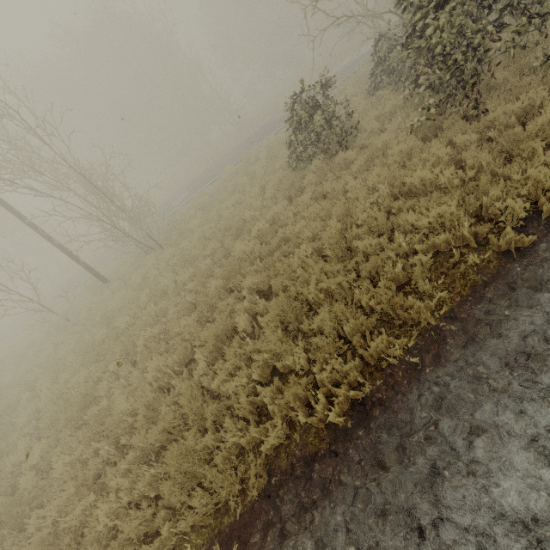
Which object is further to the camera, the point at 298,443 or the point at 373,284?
the point at 373,284

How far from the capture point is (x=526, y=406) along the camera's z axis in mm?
2848

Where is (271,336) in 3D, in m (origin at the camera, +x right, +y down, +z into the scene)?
(-0.05, 1.07, 4.78)

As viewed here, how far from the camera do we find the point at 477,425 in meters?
2.94

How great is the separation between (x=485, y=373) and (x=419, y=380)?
700 mm

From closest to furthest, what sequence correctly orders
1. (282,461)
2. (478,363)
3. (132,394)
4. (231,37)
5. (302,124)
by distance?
(478,363)
(282,461)
(132,394)
(302,124)
(231,37)

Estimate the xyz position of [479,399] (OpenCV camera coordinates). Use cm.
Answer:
(229, 139, 307)

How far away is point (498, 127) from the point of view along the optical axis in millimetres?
5539

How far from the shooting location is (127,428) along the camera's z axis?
5.63 meters

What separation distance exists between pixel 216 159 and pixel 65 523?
25.0 m

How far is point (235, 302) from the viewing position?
6.89 meters

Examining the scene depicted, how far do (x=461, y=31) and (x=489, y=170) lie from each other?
110 inches

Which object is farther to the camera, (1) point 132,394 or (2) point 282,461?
(1) point 132,394

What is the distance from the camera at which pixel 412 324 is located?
158 inches

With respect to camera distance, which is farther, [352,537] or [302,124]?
[302,124]

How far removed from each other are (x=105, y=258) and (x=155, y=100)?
20544 mm

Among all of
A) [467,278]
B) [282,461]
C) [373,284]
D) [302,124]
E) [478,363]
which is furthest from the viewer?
[302,124]

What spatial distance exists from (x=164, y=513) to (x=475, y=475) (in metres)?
4.06

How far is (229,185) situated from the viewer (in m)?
13.8

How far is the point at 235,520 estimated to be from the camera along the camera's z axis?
3.54 metres

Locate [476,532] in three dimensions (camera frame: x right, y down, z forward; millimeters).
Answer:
(1828, 2334, 2494)

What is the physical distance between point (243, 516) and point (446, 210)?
5.29 m

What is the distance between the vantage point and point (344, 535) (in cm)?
293
